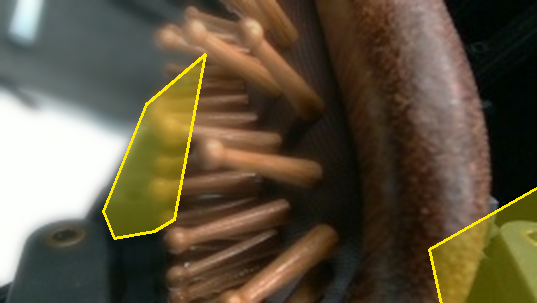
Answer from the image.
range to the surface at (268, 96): 0.085 m
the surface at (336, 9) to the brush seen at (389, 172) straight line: 0.026 m
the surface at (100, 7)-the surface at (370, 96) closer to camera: The surface at (370, 96)
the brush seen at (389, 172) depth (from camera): 0.060 m
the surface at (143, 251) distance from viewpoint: 0.082 m
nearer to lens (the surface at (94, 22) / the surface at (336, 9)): The surface at (336, 9)
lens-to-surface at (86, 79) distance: 1.352 m
